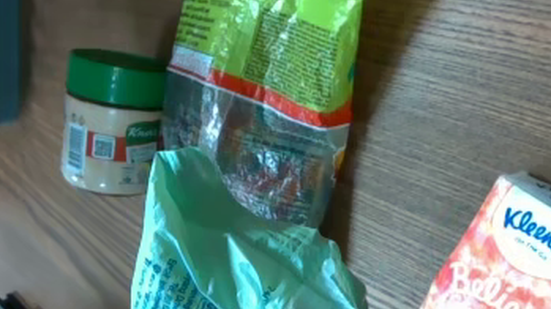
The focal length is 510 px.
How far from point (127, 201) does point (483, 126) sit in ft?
0.964

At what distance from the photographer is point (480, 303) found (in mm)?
191

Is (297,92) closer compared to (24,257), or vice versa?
(297,92)

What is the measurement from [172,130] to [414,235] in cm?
15.1

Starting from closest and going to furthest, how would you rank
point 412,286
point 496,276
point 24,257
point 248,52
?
1. point 496,276
2. point 412,286
3. point 248,52
4. point 24,257

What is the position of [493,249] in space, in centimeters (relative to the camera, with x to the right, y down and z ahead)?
(8.3, 3.6, 18.7)

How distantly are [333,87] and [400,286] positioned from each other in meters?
0.103

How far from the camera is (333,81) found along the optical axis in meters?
0.239

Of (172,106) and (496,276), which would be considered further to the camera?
(172,106)

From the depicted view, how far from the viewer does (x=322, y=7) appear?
23.9 cm

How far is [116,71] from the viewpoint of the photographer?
31.1cm

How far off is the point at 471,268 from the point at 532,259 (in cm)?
2.4

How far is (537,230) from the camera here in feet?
0.578

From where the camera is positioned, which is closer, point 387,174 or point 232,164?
point 387,174

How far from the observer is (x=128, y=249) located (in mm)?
421

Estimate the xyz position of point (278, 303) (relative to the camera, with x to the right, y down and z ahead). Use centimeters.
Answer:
(0.1, 2.7, 9.3)

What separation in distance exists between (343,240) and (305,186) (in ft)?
0.126

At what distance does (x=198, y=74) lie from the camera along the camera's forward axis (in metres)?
0.292

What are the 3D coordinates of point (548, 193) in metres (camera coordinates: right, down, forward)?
(0.100, 0.014, 0.179)

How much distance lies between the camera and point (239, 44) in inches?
10.83

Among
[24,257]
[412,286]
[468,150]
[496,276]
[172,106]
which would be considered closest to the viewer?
[496,276]

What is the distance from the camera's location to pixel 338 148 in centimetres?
25.8

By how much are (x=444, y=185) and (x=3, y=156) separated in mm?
512
